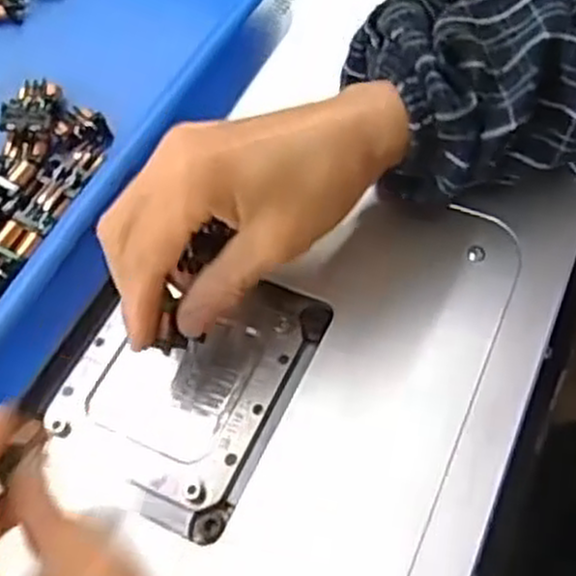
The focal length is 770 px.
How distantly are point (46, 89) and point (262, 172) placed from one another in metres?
0.163

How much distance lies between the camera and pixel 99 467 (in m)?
0.307

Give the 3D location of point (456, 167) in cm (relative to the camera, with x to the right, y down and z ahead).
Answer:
(6.4, -4.6, 28.3)

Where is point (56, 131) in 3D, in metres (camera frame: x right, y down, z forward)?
(-0.107, -0.074, 0.362)

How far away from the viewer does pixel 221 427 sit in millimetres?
307

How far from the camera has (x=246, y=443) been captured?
0.988 feet

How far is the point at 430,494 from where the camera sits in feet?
0.969

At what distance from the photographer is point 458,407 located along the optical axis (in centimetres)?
30.4

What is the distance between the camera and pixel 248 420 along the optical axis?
0.306 m

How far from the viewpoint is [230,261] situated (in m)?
0.280

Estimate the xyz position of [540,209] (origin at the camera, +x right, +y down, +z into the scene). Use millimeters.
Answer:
(112, -35, 331)

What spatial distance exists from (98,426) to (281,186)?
12.0 centimetres

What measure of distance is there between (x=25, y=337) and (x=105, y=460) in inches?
2.49

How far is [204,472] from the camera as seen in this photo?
300 millimetres

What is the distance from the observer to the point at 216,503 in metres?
0.294
